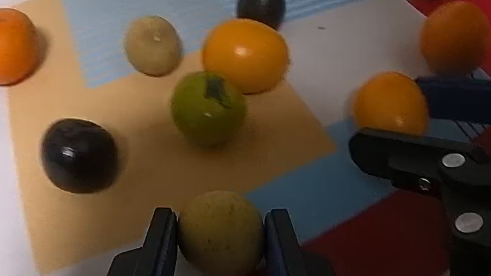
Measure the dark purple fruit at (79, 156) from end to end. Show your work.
Real size: about 2.7 cm
Edge pixels: (79, 119), (79, 193)
Apparent size = 193 - 119 = 74 px
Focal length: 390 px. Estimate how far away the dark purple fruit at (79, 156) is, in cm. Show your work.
Depth = focal length * real size / apparent size = 390 * 2.7 / 74 = 14.2 cm
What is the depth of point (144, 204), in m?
0.142
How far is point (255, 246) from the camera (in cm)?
11.0
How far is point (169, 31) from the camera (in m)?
0.172
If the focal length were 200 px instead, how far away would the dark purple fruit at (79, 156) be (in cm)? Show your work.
Depth = focal length * real size / apparent size = 200 * 2.7 / 74 = 7.3 cm
